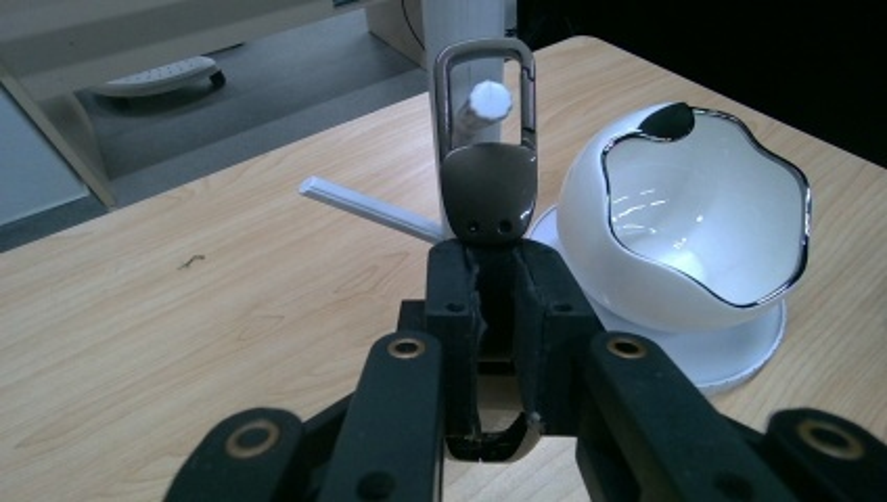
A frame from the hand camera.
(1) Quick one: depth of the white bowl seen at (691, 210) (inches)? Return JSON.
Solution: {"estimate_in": 11.8}
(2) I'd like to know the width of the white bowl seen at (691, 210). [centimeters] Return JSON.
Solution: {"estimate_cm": 12.3}
